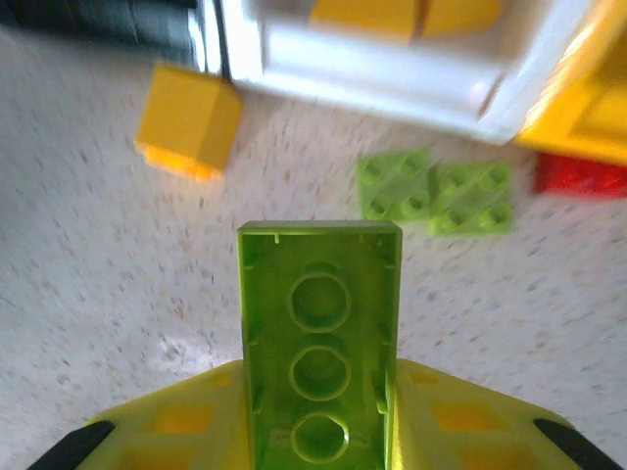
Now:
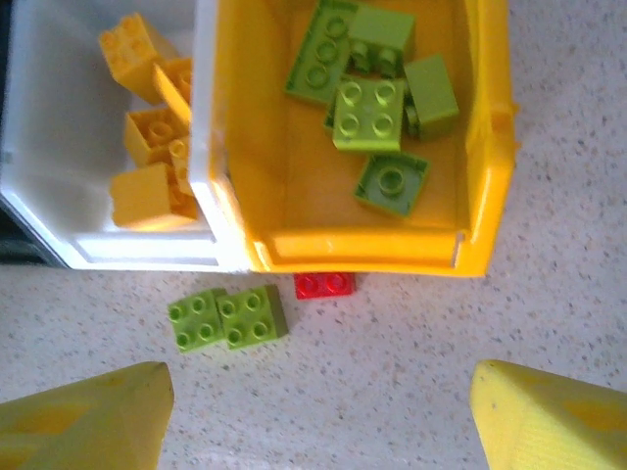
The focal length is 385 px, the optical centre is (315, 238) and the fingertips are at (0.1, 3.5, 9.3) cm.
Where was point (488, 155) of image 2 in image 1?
out of view
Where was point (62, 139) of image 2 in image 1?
out of view
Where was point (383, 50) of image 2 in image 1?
out of view
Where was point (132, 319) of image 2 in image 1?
[272, 174]
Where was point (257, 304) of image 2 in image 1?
[498, 182]
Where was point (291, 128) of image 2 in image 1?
out of view
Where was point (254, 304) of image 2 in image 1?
[495, 180]
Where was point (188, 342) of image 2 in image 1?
[383, 212]
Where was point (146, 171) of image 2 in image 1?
out of view
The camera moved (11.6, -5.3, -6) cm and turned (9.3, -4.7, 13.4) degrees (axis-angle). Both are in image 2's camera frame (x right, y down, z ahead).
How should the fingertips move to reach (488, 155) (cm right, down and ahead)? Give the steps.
Same point in image 1: out of view, so can't triangulate
Estimated depth ≈ 13.9 cm
Right of the camera = (x - centre x) · depth / focal length = (488 - 315) · 13.9 / 385 = 6.2 cm
Down from the camera = (y - centre y) · depth / focal length = (155 - 238) · 13.9 / 385 = -3.0 cm
From the fingertips = (right, down, depth) - fingertips = (6.2, -3.0, 13.9) - (0.1, 3.5, 9.3) = (6.1, -6.5, 4.6) cm
Between the fingers? no
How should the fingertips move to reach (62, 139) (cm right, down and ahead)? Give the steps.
Same point in image 1: out of view, so can't triangulate
Estimated depth ≈ 21.2 cm
Right of the camera ≈ -14.1 cm
Down from the camera ≈ -5.6 cm
From the fingertips = (right, down, depth) - fingertips = (-14.1, -5.6, 21.2) - (0.1, 3.5, 9.3) = (-14.2, -9.1, 11.9) cm
Between the fingers? no
